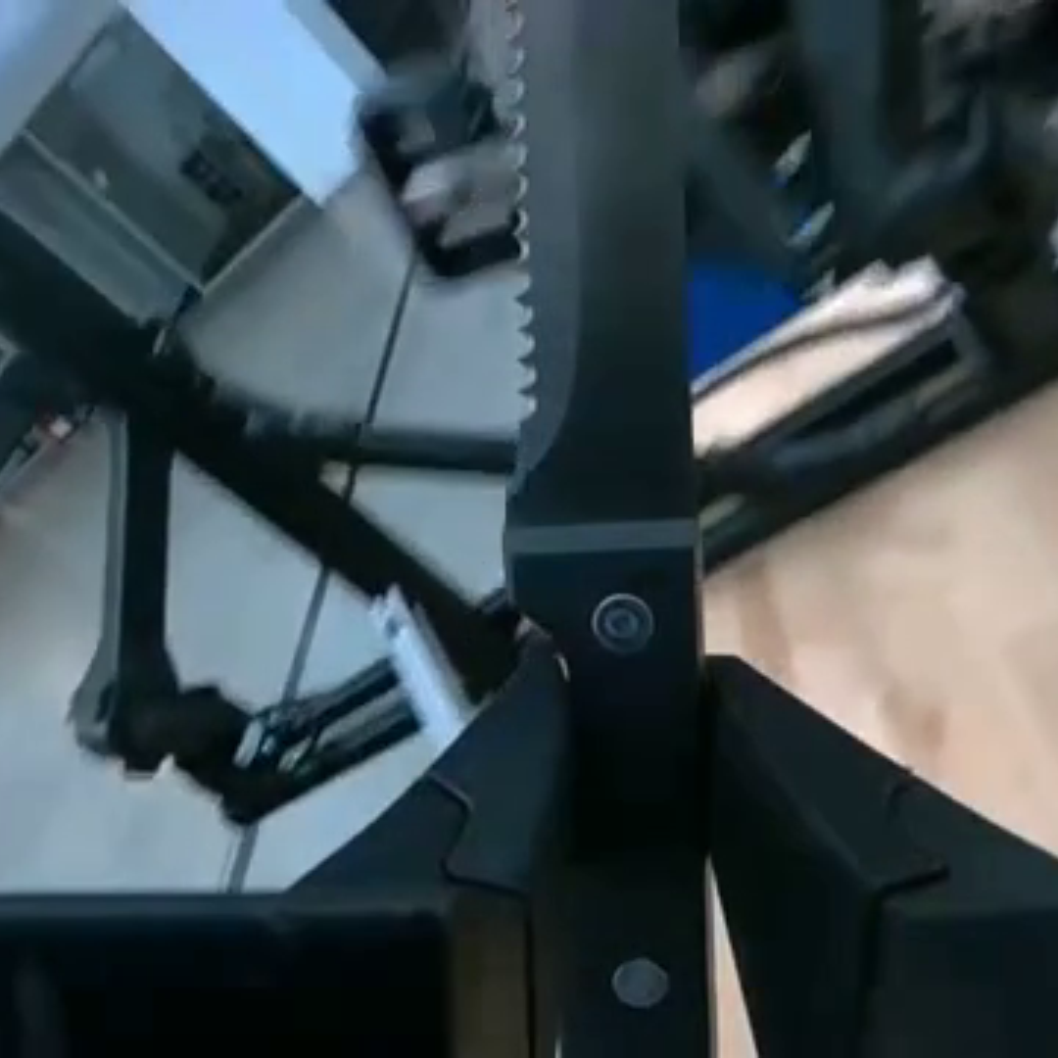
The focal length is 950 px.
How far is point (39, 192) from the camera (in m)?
4.914
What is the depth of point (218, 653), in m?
3.331
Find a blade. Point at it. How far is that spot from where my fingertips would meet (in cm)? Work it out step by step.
Where the fingertips would meet: at (624, 696), depth ≈ 10.9 cm
Blade: at (592, 92), depth ≈ 9.3 cm
Ahead = object depth - fingertip depth = 9.3 - 10.9 = -1.6 cm
Right of the fingertips ≈ -0.5 cm
Down from the fingertips ≈ -6.2 cm
Total distance = sqrt(ahead^2 + right^2 + down^2) = sqrt((-1.6)^2 + (-0.5)^2 + (-6.2)^2) = 6.4 cm
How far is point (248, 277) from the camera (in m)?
5.544
